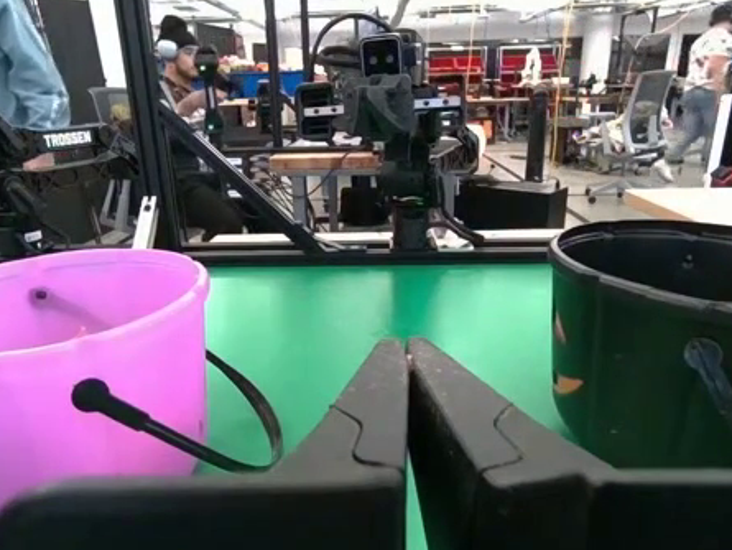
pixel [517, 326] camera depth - 557 millimeters.
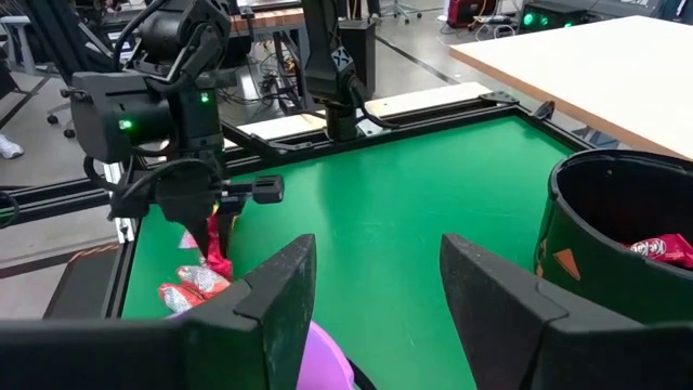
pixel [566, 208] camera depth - 295 millimeters.
